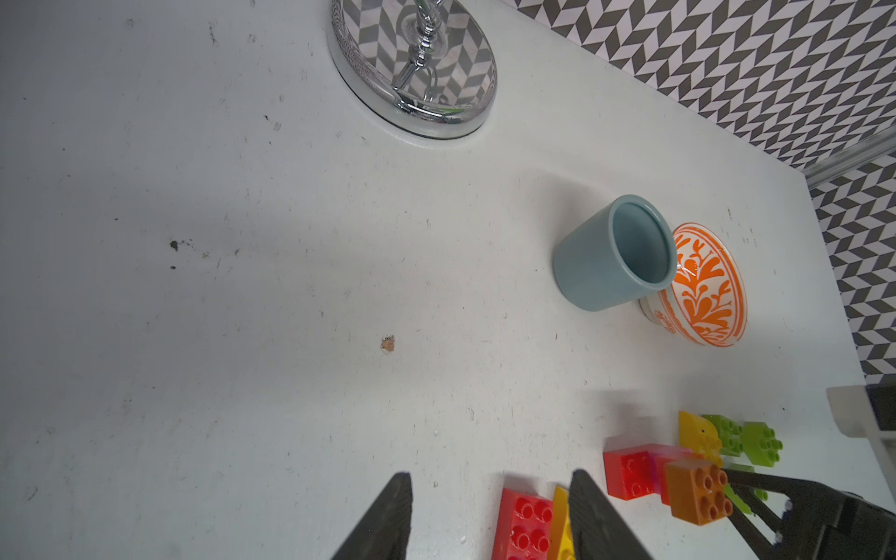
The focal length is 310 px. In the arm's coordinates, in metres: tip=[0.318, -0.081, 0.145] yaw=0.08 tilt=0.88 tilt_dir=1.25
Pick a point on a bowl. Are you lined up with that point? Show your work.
Bowl: at (698, 308)
Going straight down, the gripper lands at: (393, 444)
Offset right in the picture ≈ 0.313 m
Offset up in the picture ≈ 0.119 m
Picture right, in the arm's axes = (cos(yaw), sin(yaw)) = (cos(0.08), sin(0.08)) = (0.997, 0.080)
Picture up, in the arm's axes = (-sin(yaw), cos(yaw)) = (-0.080, 0.997)
Move = offset right * picture right + offset up * picture up = 0.313 * (0.997, 0.080) + 0.119 * (-0.080, 0.997) = (0.303, 0.144) m
New position = tip + move = (0.318, -0.081) + (0.303, 0.144) = (0.621, 0.063) m
Distance to move = sqrt(0.303^2 + 0.144^2) = 0.335 m
Lined up (within 0.02 m)? 0.335 >= 0.02, so no
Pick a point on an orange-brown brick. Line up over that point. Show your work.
Orange-brown brick: at (695, 479)
Going straight down, the gripper lands at: (393, 444)
Offset right in the picture ≈ 0.187 m
Offset up in the picture ≈ -0.022 m
Picture right, in the arm's axes = (cos(yaw), sin(yaw)) = (cos(0.08), sin(0.08)) = (0.997, 0.080)
Picture up, in the arm's axes = (-sin(yaw), cos(yaw)) = (-0.080, 0.997)
Move = offset right * picture right + offset up * picture up = 0.187 * (0.997, 0.080) + (-0.022) * (-0.080, 0.997) = (0.188, -0.007) m
New position = tip + move = (0.318, -0.081) + (0.188, -0.007) = (0.506, -0.088) m
Distance to move = sqrt(0.188^2 + (-0.007)^2) = 0.188 m
Lined up before moving (within 0.02 m)? 0.188 >= 0.02, so no
